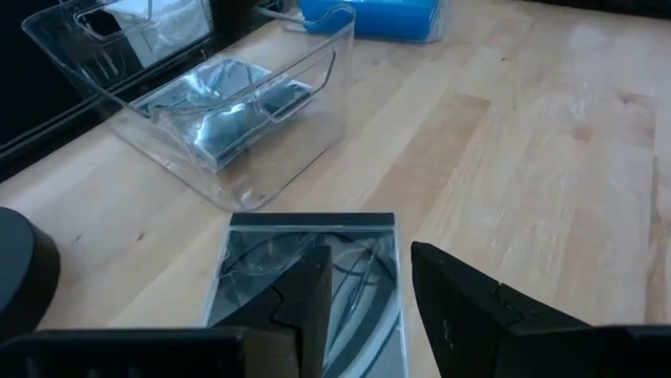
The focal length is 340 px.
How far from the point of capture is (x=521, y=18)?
0.47 meters

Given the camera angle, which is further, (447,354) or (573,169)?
(573,169)

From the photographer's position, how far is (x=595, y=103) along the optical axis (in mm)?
334

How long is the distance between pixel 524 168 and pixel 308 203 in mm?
182

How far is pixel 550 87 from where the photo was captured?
1.170ft

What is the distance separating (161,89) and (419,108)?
0.30 m

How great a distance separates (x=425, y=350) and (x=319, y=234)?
10.4cm

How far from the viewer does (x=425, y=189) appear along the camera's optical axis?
274 mm

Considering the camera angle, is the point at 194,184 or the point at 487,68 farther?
the point at 487,68

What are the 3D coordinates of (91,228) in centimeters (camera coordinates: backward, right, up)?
(-26.8, -19.3, -3.1)

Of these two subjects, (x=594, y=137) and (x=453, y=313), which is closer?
(x=453, y=313)

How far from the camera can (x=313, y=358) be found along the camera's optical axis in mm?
73

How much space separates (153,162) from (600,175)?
0.39 meters

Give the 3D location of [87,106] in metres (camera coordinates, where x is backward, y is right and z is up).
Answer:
(-0.363, -0.265, 0.088)

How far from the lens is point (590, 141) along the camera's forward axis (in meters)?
0.30

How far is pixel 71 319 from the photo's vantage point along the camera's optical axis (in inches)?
8.58

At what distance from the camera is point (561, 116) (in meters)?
0.33
